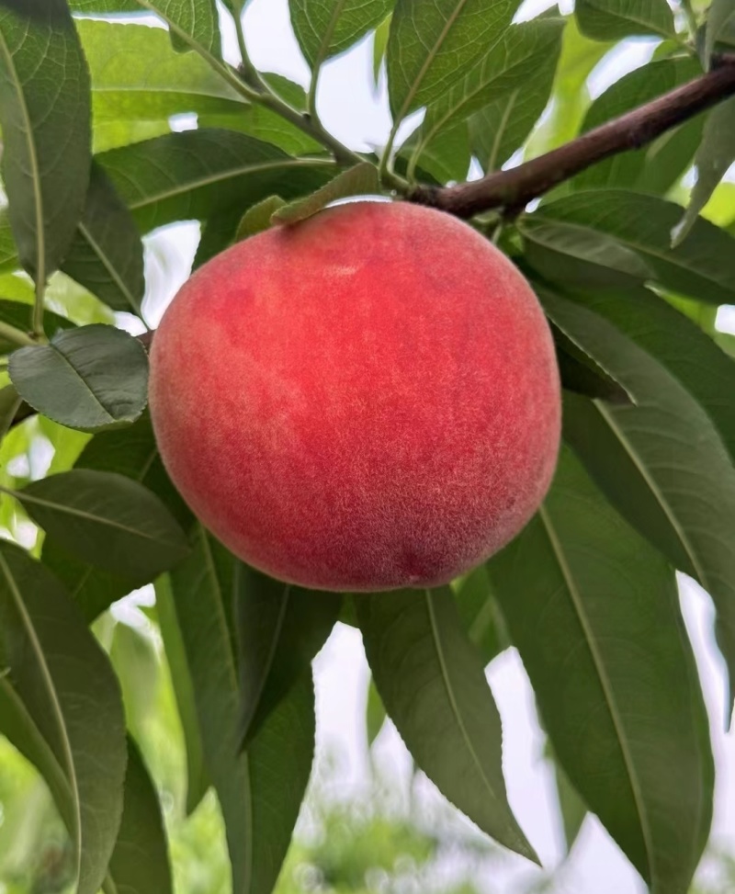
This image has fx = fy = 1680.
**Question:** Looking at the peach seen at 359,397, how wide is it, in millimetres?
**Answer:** ~73 millimetres

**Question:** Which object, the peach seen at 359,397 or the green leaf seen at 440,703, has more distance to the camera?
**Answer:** the green leaf

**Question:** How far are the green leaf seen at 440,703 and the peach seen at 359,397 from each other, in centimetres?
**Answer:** ~10.8 centimetres

